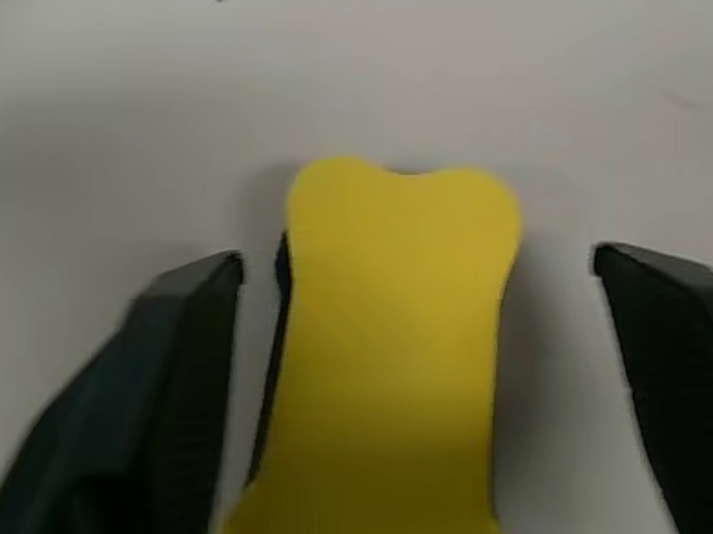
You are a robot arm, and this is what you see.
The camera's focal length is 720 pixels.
<question>Depth to pixel x=347, y=418, please. (in cm)</question>
<answer>~9.4 centimetres</answer>
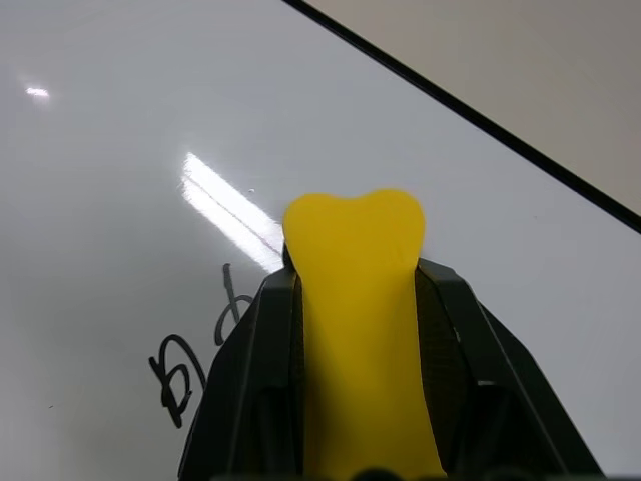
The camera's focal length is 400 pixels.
<question>Depth to pixel x=516, y=400, please. (in cm)</question>
<answer>~6.1 centimetres</answer>
